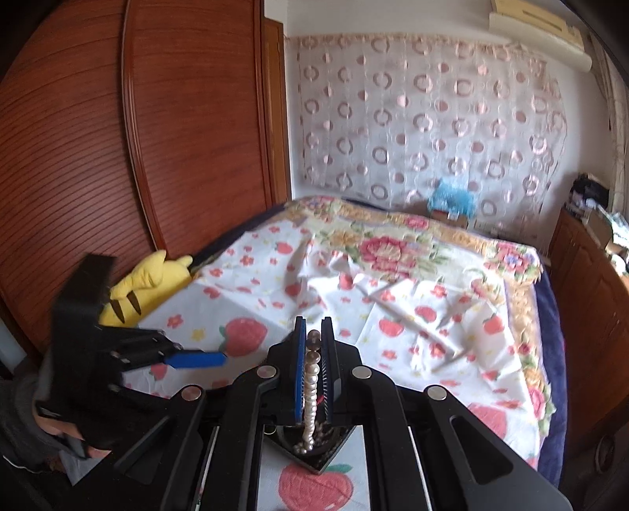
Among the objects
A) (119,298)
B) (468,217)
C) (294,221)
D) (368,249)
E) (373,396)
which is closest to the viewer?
(373,396)

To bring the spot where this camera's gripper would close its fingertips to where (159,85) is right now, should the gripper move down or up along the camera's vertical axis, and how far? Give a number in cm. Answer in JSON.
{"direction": "up", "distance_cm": 69.3}

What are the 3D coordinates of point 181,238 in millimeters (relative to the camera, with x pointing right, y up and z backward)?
(-558, 113, -909)

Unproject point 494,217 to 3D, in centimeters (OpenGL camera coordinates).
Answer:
(140.9, 36.6, -147.8)

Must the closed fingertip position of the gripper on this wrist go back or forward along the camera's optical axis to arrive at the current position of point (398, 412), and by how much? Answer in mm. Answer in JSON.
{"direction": "back", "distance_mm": 70}

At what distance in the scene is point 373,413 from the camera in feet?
0.199

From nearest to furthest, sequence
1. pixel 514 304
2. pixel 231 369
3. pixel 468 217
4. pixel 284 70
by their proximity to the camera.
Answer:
pixel 231 369 < pixel 514 304 < pixel 468 217 < pixel 284 70

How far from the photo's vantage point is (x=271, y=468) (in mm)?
196

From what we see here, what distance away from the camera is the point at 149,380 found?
28.0 cm

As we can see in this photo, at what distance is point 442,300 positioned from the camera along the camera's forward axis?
0.761 meters

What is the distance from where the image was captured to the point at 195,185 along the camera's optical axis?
90.4 centimetres

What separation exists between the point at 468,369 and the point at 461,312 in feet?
0.740

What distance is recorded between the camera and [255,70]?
0.903 meters

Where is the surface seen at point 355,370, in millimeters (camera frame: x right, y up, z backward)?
(15, -38, -80)

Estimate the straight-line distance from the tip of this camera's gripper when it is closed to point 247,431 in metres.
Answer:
0.079

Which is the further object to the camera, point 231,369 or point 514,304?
point 514,304

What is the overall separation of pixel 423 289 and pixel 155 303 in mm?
877

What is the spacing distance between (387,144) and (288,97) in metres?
1.014

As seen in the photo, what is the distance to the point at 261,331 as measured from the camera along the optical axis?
0.366 metres

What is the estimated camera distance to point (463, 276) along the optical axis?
2.839 ft

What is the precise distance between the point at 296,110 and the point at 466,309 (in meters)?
2.076

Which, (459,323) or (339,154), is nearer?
(459,323)

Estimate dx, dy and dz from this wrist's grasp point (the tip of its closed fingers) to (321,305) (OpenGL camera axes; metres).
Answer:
(0.023, -0.082, -0.578)

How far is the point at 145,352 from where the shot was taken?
16.2cm

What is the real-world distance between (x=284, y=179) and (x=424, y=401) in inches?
93.19

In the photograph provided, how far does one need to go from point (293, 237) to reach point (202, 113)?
0.697 m

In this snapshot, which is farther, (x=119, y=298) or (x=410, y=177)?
(x=410, y=177)
